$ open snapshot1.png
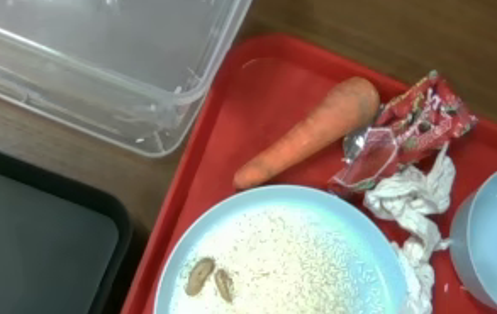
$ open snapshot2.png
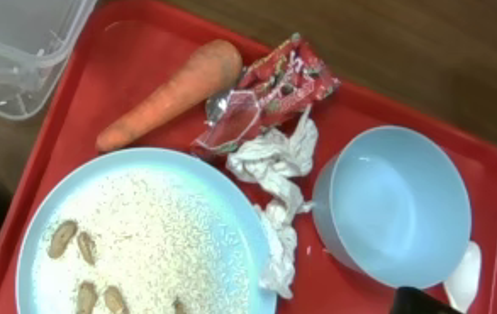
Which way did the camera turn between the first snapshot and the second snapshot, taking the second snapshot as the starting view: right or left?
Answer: left
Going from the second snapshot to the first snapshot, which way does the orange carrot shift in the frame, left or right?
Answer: right
